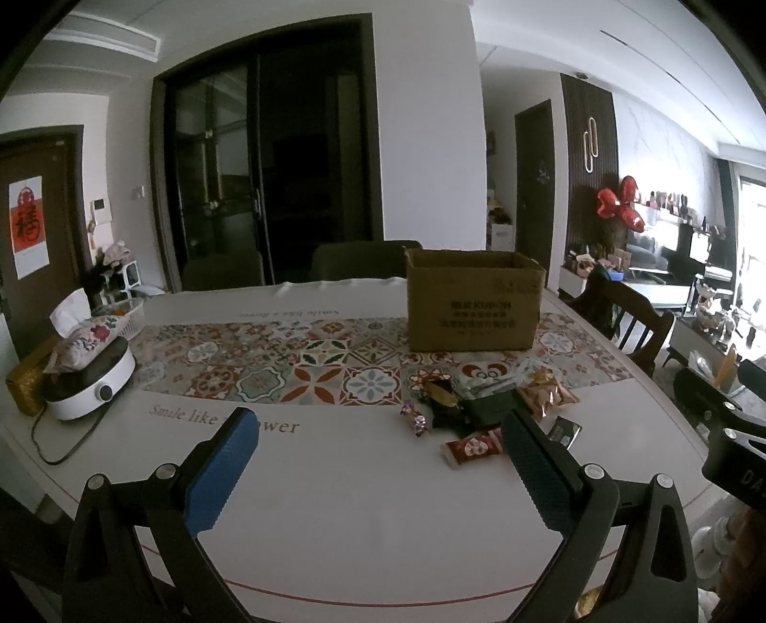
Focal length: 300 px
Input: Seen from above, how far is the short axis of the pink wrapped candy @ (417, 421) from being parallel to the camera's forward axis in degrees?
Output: About 70°.
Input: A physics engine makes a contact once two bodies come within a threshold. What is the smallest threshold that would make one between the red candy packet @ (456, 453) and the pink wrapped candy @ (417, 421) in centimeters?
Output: About 3.4 centimeters.
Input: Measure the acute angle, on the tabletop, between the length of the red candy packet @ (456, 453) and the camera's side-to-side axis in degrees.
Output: About 7°.
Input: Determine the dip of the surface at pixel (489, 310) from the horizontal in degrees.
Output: About 88°.
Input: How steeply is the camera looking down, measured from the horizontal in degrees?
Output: About 23°.
